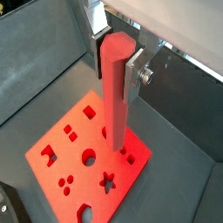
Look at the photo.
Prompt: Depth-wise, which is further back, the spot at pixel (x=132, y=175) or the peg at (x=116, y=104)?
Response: The spot at pixel (x=132, y=175) is farther.

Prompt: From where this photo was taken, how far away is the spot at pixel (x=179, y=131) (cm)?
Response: Its depth is about 41.4 centimeters.

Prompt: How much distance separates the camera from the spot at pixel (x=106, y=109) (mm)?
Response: About 165 millimeters.

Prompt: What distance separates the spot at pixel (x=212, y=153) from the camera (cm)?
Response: Depth: 36.7 centimeters.

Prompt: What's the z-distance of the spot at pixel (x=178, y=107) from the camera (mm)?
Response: 372 millimeters or so.

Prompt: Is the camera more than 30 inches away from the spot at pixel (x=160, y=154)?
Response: No.

